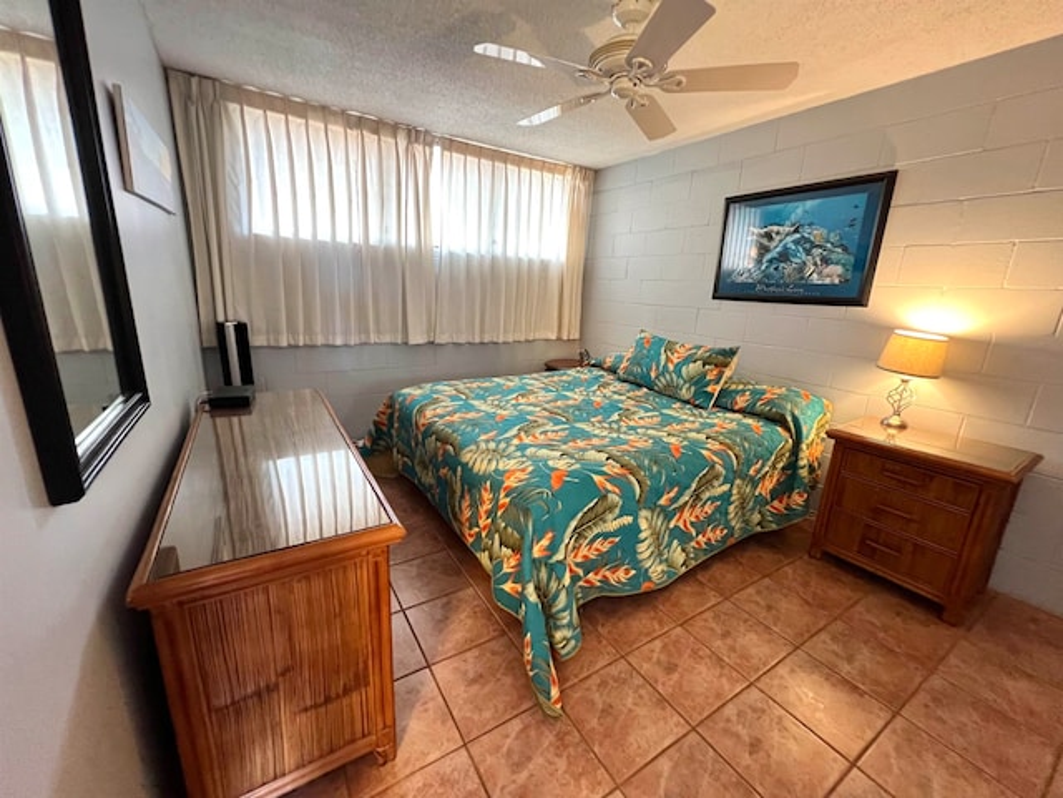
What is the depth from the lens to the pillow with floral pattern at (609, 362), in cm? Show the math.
Edge pixels: (587, 362), (624, 361)
Physical size across the view ~ 29.3 cm
Apparent size = sqrt((624 - 587)**2 + (362 - 361)**2) = 37 px
Focal length ~ 440 px
Distance from the camera = focal length * physical size / apparent size = 440 * 29.3 / 37 = 348.4 cm
